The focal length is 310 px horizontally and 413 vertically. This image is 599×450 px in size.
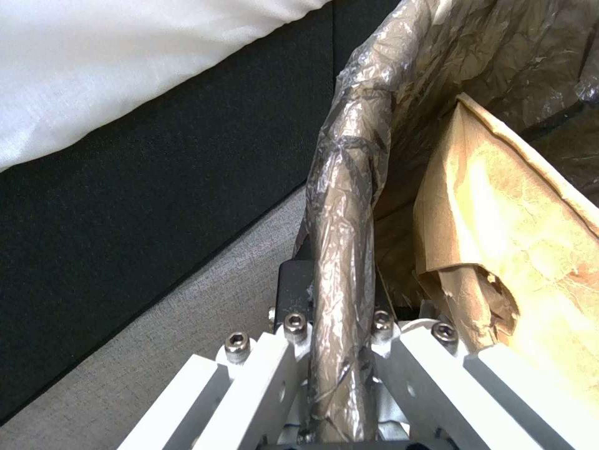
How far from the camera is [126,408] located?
36.3cm

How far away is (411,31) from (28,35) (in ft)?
0.64

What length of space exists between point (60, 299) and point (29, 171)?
0.274 feet

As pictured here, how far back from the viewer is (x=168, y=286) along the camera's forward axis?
302 mm

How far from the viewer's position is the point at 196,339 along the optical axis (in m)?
0.36

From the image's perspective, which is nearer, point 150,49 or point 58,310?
point 150,49

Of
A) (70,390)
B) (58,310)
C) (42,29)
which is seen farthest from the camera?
(70,390)

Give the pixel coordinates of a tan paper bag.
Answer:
[511, 250]

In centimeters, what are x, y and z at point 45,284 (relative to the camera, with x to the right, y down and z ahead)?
(-18.8, 3.2, 22.2)

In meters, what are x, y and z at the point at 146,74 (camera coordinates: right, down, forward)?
(-0.102, -0.077, 0.202)

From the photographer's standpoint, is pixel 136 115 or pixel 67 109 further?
pixel 136 115

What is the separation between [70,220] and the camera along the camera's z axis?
0.708 feet

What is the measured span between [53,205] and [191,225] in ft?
0.35

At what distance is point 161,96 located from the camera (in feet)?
0.73

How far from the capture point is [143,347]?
1.069ft

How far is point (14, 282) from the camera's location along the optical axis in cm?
20.8

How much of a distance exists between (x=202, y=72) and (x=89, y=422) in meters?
0.33

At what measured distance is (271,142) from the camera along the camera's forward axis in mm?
316
